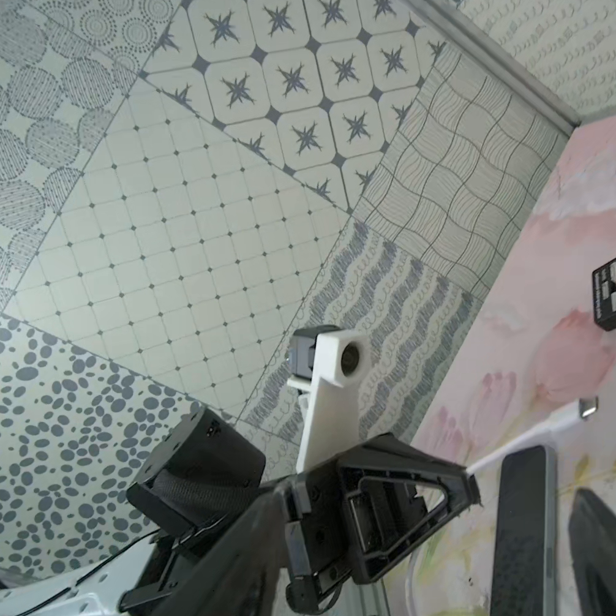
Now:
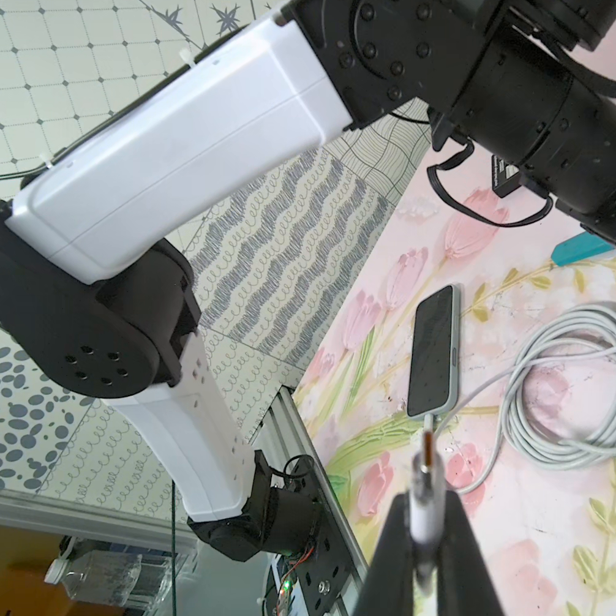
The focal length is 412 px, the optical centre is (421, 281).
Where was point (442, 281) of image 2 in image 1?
[532, 431]
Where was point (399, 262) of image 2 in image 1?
[484, 383]
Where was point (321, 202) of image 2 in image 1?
[400, 304]
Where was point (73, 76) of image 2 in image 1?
[170, 212]
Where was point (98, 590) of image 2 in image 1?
out of view
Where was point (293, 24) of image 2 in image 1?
moved
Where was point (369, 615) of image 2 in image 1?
on the gripper
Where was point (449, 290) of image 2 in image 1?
[542, 454]
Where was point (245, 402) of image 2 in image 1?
hidden
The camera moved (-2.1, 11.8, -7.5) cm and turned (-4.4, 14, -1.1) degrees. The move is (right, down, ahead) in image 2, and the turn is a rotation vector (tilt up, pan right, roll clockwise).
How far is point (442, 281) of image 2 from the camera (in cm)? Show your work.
Same point in image 1: (532, 431)
Lens distortion: small, but non-square pixels can throw off triangulation
Depth by eye ≈ 55.1 cm
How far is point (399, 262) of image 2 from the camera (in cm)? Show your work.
Same point in image 1: (484, 383)
Lens distortion: small, but non-square pixels can throw off triangulation
Depth by eye ≈ 66.6 cm
